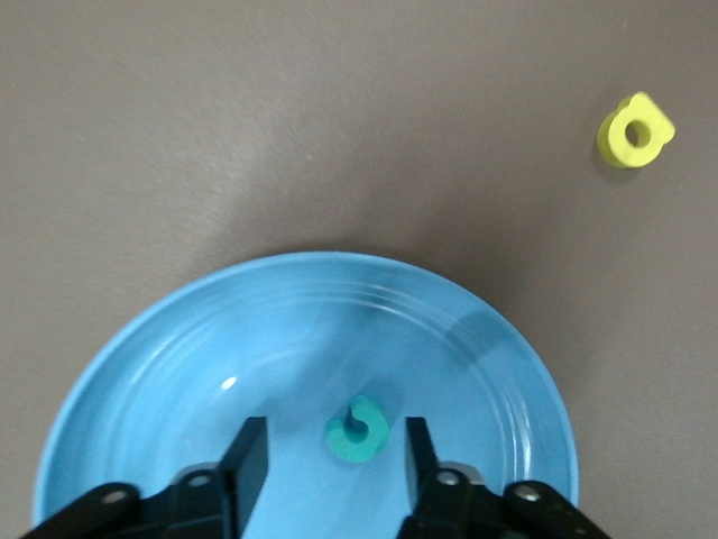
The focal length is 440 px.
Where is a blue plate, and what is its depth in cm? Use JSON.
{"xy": [277, 337], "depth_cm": 16.8}
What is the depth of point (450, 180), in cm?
17.4
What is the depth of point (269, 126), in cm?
16.5
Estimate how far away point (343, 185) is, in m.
0.17
